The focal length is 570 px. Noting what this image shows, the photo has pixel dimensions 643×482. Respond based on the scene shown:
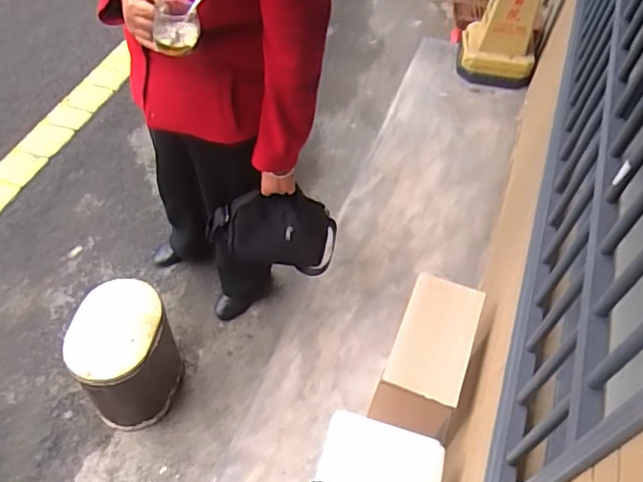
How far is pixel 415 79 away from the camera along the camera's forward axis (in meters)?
2.516

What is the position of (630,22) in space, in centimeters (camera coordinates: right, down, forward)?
(56.9, -40.1, 113.9)

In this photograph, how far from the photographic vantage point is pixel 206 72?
1163 mm

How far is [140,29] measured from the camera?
1.081m

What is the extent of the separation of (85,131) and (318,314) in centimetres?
146.7

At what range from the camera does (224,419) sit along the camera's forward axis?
5.356 feet

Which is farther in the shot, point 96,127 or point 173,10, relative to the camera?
point 96,127

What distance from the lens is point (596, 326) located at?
0.742 meters

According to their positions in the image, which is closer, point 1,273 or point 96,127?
point 1,273

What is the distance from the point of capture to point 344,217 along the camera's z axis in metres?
2.045

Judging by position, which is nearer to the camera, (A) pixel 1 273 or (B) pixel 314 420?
(B) pixel 314 420

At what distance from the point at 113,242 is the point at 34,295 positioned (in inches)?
13.00

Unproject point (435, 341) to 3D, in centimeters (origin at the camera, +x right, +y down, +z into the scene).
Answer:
(26.1, 23.8, 133.4)

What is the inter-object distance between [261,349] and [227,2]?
1.103 meters

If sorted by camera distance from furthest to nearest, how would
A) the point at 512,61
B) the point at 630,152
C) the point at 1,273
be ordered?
the point at 512,61 → the point at 1,273 → the point at 630,152

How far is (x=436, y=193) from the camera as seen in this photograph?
212.3cm

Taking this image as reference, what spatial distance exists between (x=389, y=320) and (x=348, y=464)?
2.397ft

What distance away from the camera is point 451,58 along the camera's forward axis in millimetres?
2531

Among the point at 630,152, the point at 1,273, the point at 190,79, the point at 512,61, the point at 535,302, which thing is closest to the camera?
the point at 630,152

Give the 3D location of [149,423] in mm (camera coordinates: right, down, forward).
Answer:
(-505, 535, 1602)

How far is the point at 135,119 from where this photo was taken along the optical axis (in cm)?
256.0

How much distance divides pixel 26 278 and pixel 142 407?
69.5 centimetres

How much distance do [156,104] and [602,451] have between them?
1.089 meters
